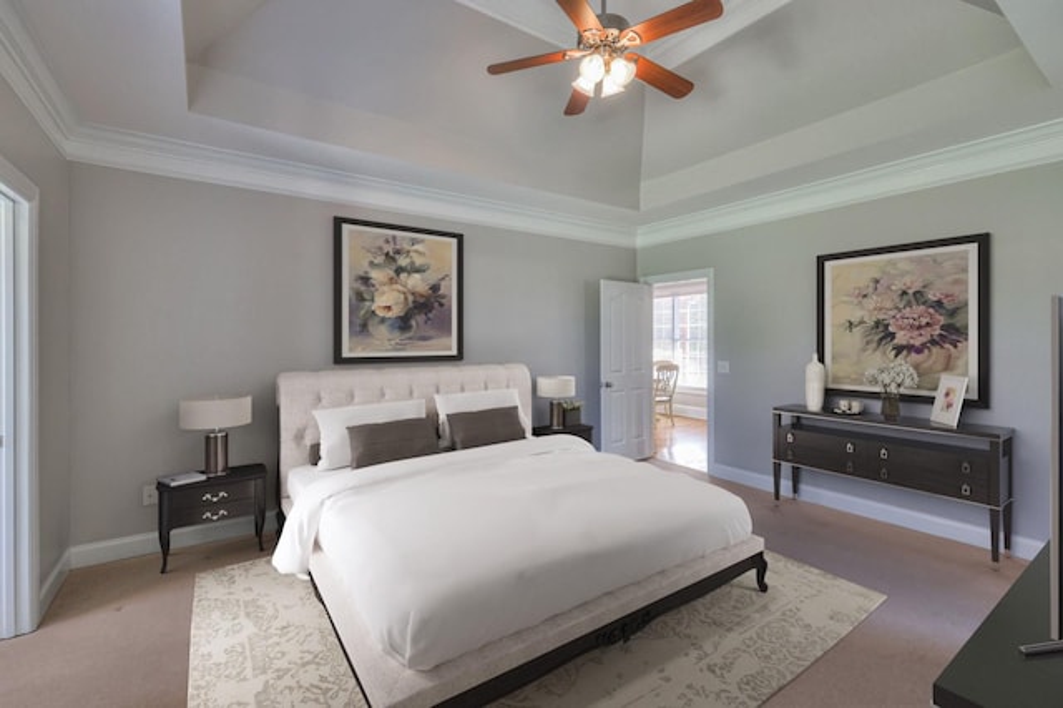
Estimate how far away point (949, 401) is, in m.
3.36
